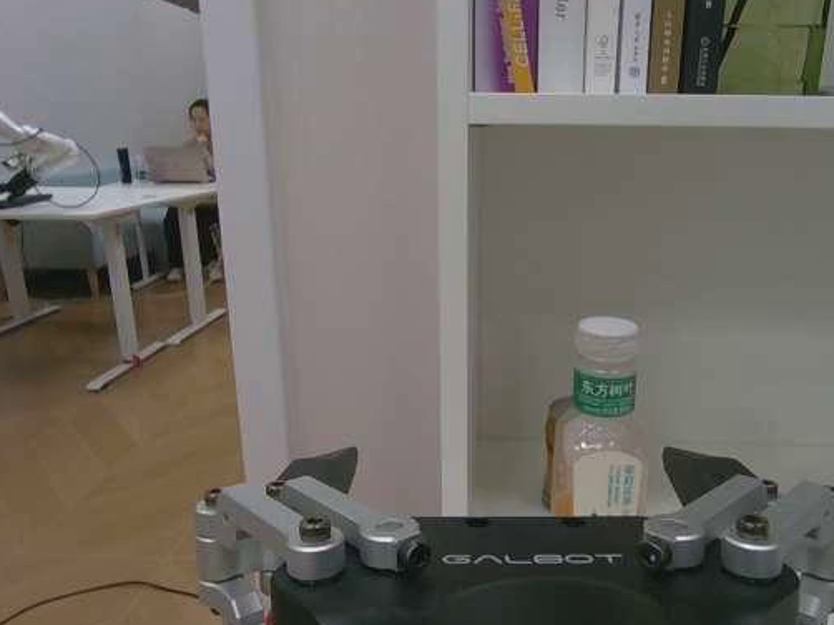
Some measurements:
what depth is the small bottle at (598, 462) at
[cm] 42.0 centimetres
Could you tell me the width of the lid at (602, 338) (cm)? 3.9 centimetres
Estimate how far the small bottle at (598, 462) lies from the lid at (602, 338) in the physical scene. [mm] 81 millimetres
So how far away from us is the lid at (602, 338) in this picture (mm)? 413 millimetres
